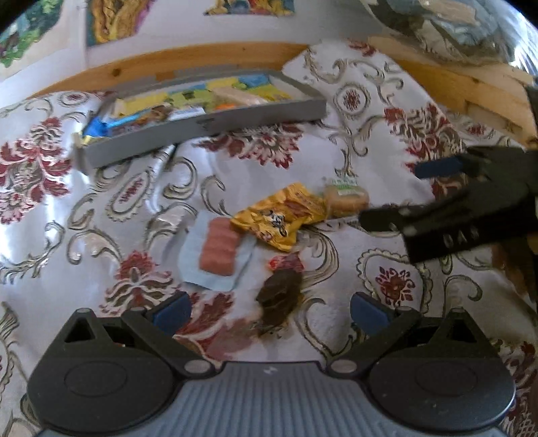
The breadth of the dark brown snack at [279, 294] is about 2.8 centimetres.
Of the dark brown snack at [279, 294] and the gold packet at [275, 219], the one nearer the lens is the dark brown snack.
